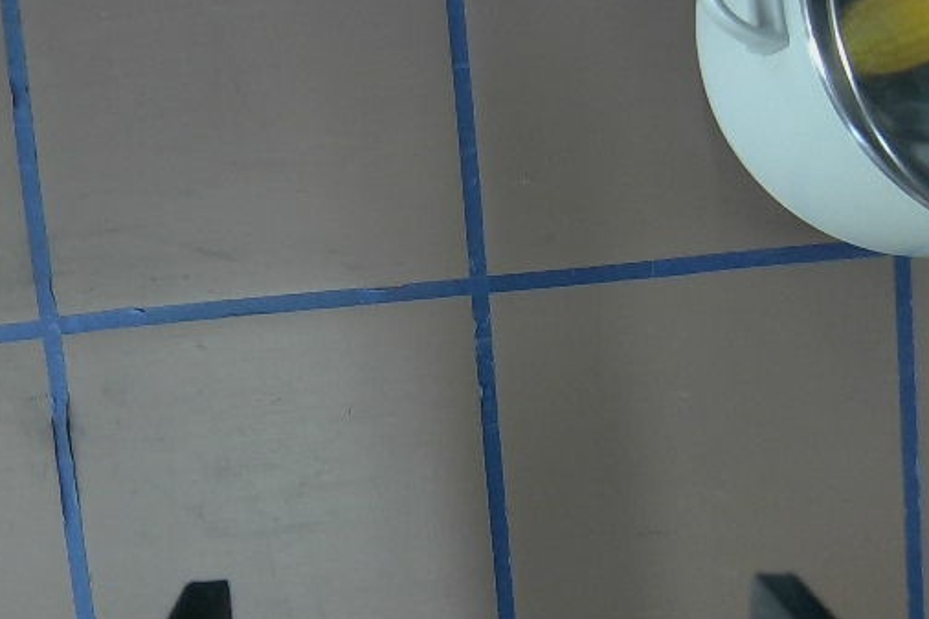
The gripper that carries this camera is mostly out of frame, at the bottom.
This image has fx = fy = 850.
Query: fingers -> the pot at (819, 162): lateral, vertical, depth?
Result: 16.4 cm right, 9.1 cm up, 22.2 cm forward
